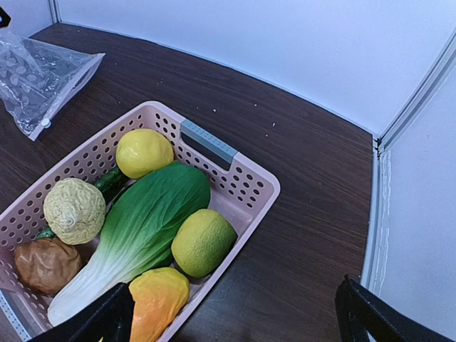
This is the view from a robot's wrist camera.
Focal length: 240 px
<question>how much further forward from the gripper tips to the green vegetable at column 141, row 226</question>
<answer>Looks like 121 mm.</answer>
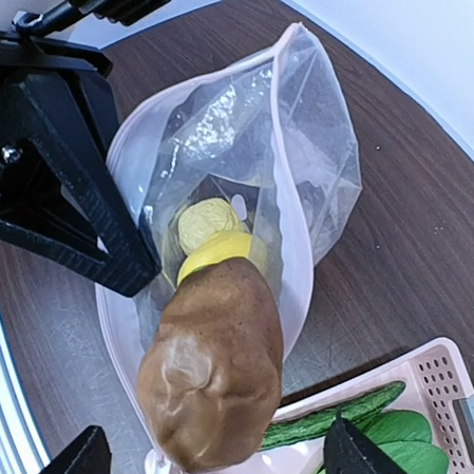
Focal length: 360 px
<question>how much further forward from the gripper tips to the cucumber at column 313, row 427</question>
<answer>Looks like 149 mm.</answer>
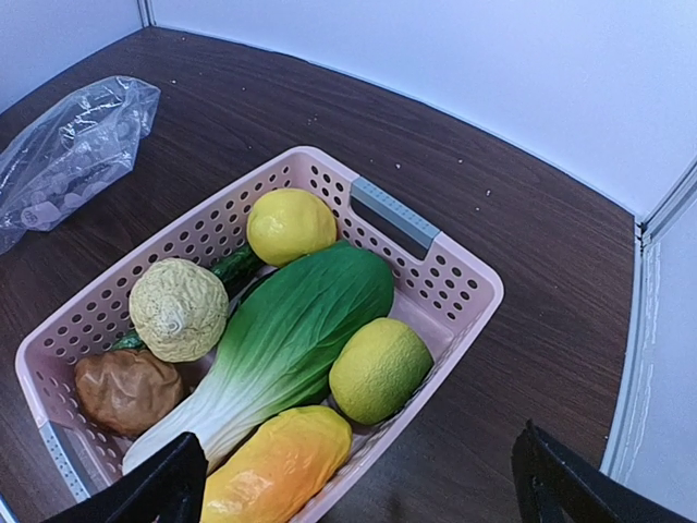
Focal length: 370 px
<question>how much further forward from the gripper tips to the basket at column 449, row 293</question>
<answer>Looks like 183 mm.</answer>
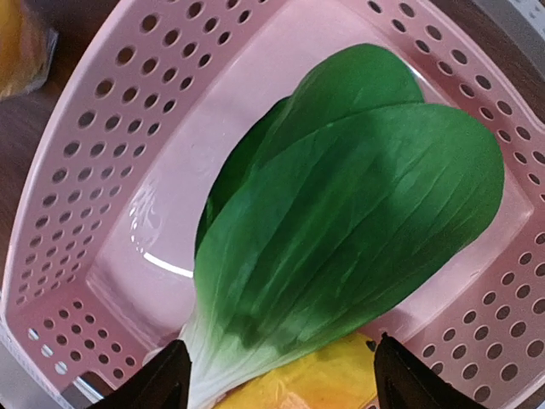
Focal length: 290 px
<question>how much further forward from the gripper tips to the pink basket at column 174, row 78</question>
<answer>Looks like 74 mm.</answer>
